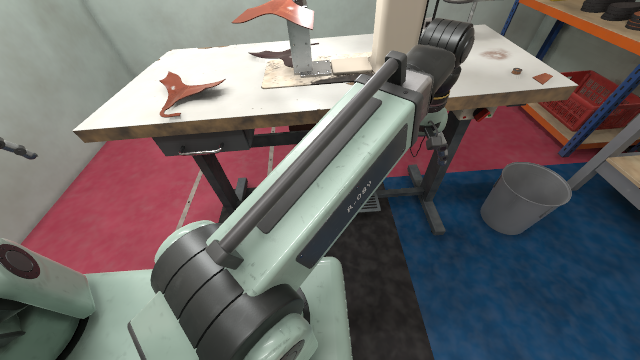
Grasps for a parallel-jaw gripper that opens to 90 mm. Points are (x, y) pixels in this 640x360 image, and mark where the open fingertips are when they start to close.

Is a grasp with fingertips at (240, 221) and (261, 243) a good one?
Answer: No

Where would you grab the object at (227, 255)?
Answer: [[308, 138], [343, 165]]

